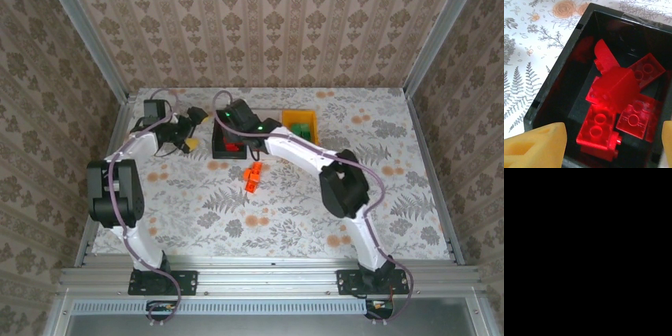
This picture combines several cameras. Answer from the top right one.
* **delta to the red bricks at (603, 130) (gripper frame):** left 11 mm, down 65 mm, forward 61 mm
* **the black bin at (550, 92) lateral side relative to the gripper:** left
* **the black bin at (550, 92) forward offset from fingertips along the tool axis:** 61 mm
